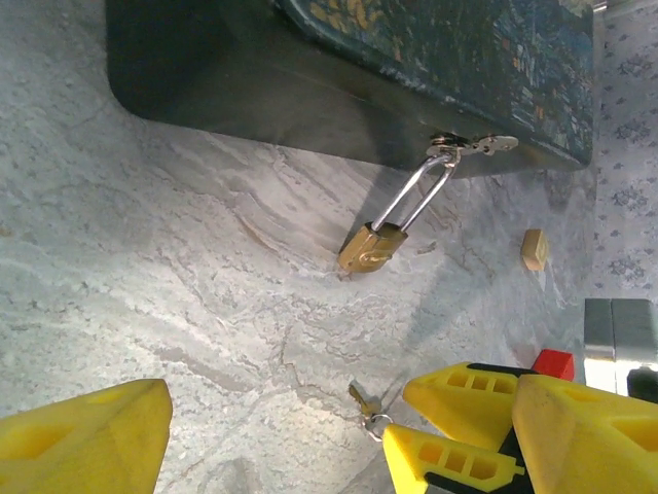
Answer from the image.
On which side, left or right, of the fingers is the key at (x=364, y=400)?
right
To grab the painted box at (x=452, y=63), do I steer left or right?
right
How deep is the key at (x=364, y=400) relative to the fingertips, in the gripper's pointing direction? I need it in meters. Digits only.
0.093
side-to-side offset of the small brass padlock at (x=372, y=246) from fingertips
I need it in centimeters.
1.9 to the right
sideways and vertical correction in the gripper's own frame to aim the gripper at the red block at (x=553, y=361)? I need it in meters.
0.225 to the right / 0.212 down
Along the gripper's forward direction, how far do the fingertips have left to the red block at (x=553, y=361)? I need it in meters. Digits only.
0.249
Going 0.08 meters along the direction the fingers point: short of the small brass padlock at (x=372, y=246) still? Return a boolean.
true
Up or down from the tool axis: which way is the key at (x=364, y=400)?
down
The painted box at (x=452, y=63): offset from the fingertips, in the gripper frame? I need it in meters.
0.034 to the right / 0.068 up / 0.062 forward
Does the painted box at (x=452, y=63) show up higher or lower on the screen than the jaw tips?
higher
